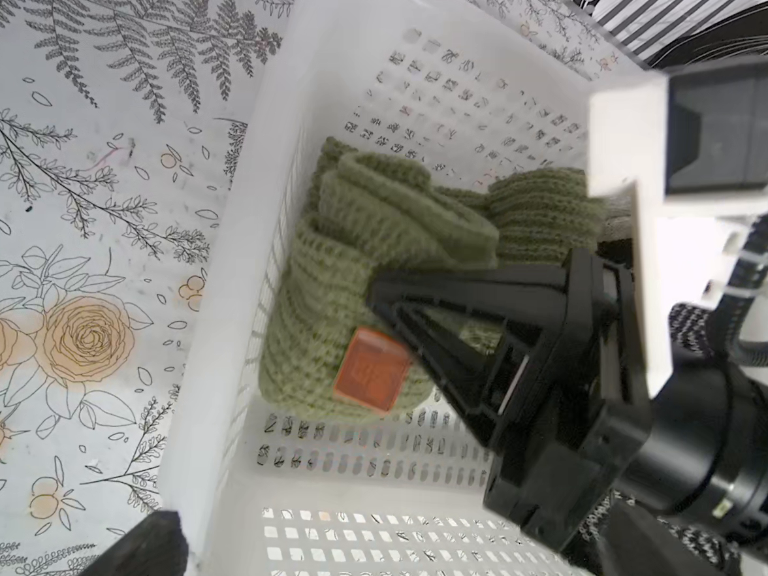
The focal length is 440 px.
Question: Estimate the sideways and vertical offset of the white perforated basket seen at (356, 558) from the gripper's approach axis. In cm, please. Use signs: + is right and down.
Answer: (-1.6, 13.3)

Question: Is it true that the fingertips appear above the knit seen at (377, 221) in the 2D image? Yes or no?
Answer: No

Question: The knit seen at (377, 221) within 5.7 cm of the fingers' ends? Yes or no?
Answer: No

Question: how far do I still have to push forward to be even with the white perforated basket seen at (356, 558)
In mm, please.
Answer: 78

